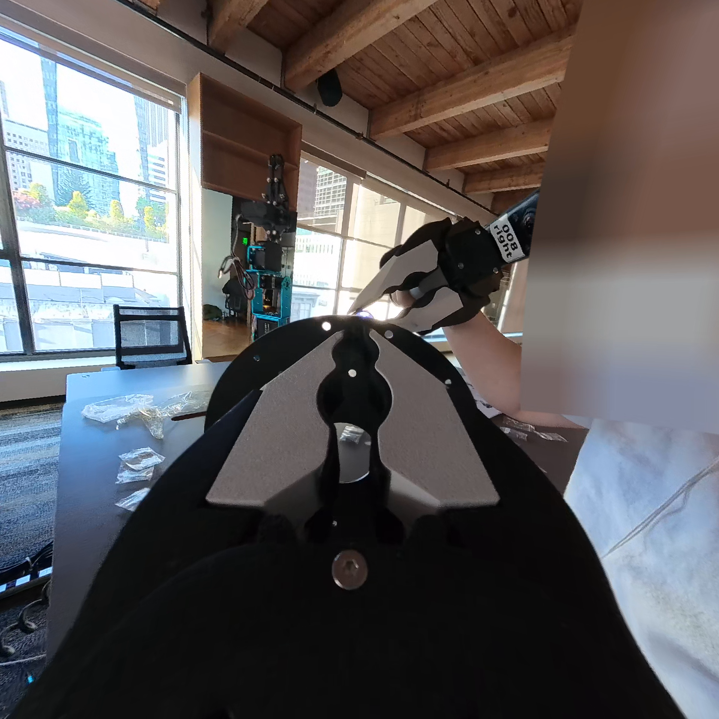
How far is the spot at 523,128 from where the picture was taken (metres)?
I'd say 3.693 m.
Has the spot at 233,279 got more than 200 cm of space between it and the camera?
yes
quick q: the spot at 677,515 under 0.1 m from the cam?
no
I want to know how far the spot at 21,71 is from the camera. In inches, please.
Around 86.9 in.
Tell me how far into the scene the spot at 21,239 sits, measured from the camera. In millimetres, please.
Looks like 2448 mm.
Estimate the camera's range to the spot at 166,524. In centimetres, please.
Its depth is about 6.1 cm.
